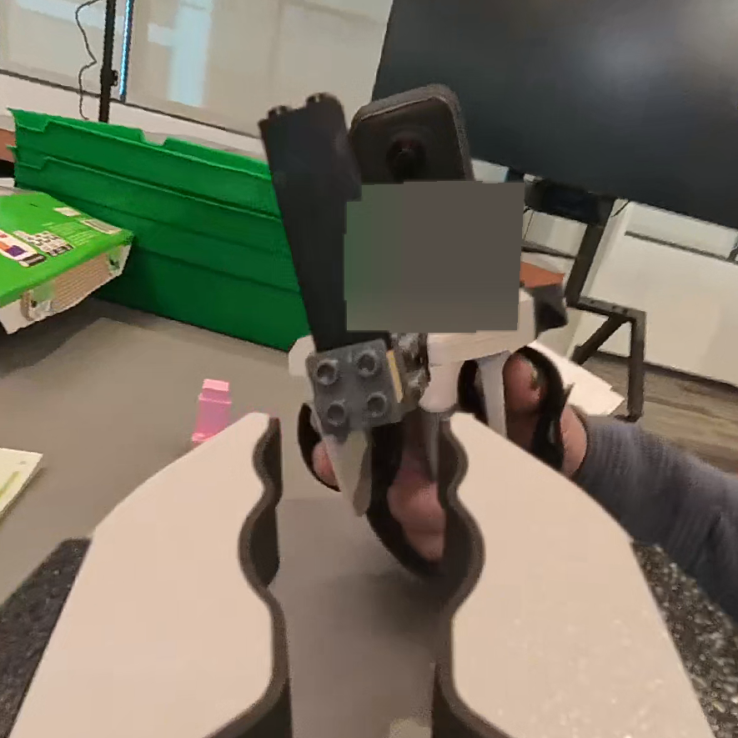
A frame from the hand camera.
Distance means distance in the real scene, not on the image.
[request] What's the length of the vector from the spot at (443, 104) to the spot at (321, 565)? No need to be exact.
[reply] About 19 centimetres
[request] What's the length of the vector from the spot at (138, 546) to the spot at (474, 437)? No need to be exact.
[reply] About 6 centimetres
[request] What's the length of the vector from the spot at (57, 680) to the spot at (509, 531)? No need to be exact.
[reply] About 6 centimetres
